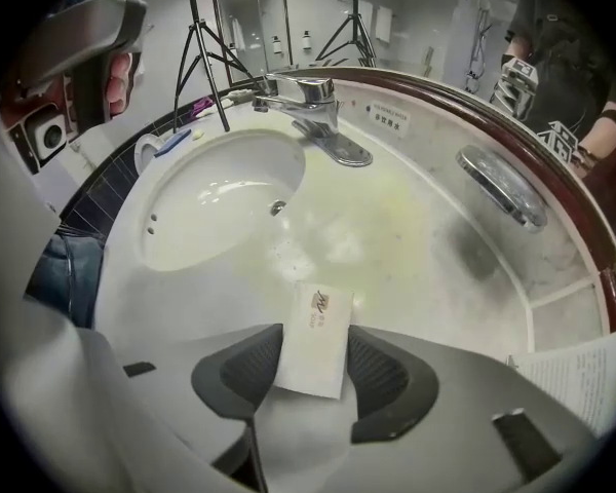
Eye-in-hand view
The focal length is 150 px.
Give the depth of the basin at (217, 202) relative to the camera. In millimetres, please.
I'd estimate 357 mm.
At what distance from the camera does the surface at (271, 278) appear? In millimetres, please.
That's 133 mm.
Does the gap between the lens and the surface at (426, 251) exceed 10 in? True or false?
false
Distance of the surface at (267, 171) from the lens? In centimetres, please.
It's roughly 37.9 cm from the lens.
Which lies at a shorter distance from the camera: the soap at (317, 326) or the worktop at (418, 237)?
That's the soap.
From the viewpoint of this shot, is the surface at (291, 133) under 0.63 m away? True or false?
true
